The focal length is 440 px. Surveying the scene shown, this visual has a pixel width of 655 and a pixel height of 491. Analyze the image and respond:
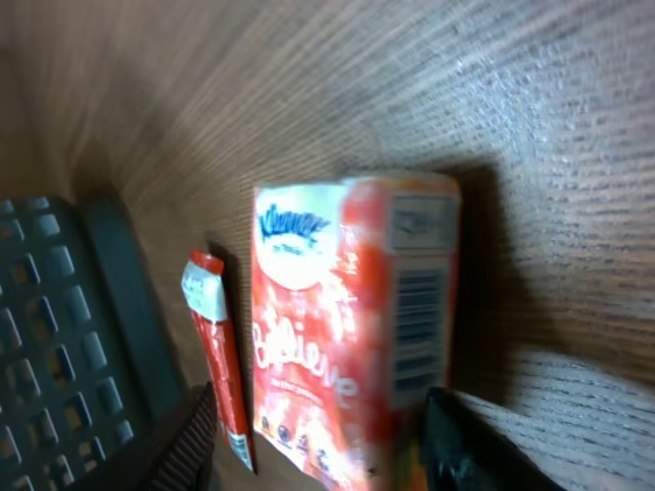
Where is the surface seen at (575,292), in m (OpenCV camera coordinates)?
(0.049, 0.009, 0.088)

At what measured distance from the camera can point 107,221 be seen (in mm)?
336

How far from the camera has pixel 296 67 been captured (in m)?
0.132

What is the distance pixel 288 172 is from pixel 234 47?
4.9cm

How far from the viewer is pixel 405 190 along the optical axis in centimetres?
8.5

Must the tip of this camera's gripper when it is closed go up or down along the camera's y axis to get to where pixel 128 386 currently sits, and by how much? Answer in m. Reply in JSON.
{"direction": "down", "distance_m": 0.072}

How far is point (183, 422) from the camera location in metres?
0.074

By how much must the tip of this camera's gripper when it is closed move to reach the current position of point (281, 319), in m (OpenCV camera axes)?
(-0.009, -0.017, 0.011)

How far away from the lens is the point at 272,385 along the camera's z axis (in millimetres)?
113

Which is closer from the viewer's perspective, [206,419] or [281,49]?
[206,419]

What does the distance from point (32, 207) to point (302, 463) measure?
0.301m

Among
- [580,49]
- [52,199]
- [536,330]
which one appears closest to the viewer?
[580,49]

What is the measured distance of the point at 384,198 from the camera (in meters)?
0.083

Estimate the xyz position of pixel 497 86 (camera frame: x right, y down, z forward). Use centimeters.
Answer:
(3.3, -3.1, 8.7)

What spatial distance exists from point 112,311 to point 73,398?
65 millimetres

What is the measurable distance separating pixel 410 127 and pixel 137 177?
229 mm

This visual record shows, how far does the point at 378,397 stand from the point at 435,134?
5.9 centimetres

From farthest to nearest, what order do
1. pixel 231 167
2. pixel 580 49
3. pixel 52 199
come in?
pixel 52 199 > pixel 231 167 > pixel 580 49

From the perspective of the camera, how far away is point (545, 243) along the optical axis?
8.9cm

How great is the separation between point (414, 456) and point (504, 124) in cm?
7.0

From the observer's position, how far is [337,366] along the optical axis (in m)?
0.092

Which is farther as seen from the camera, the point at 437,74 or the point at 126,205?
the point at 126,205

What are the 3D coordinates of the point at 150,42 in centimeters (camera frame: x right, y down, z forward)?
(-8.4, -9.7, 20.8)

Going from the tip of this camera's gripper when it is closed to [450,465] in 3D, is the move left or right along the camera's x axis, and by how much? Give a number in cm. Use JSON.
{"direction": "right", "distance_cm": 2.3}

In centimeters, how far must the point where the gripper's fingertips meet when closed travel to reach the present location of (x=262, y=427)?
3.4

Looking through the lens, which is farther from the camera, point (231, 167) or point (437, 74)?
point (231, 167)

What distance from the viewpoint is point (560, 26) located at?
7.6cm
